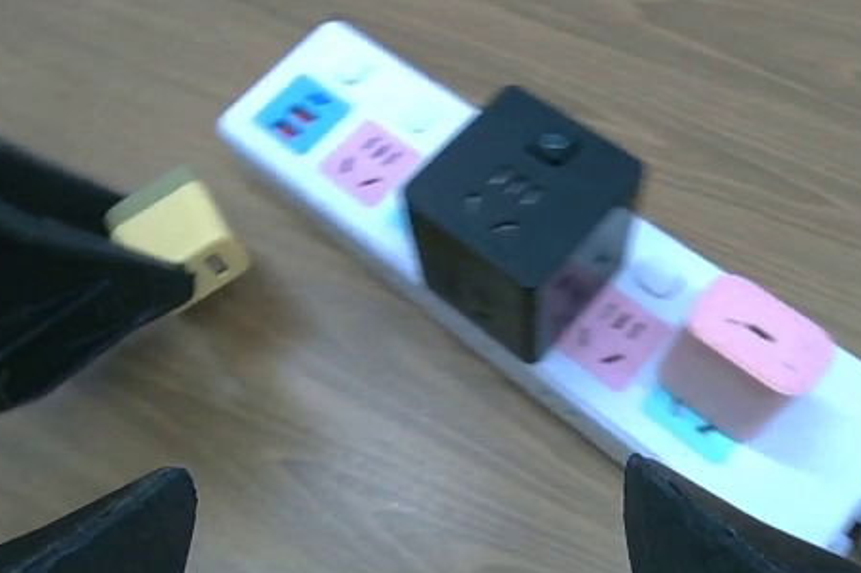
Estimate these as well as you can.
Prompt: To stop the black cube adapter from being pushed sideways into the pink plug, which side of the black cube adapter should a stopper go on, right or left, as the camera sees it?
Response: right

Prompt: Which is nearer the right edge of the frame, the black cube adapter or the pink plug?
Response: the pink plug

Prompt: To crop the pink plug out of the photo while keeping the black cube adapter, which edge should you trim from: bottom or top?
Response: bottom

Prompt: If this photo were placed immediately to the left of another photo, would the strip be closer to the join than to this photo's outer edge?
Response: yes

Prompt: Mirror this picture across its vertical midline: is the strip now right or left of centre?
Response: left

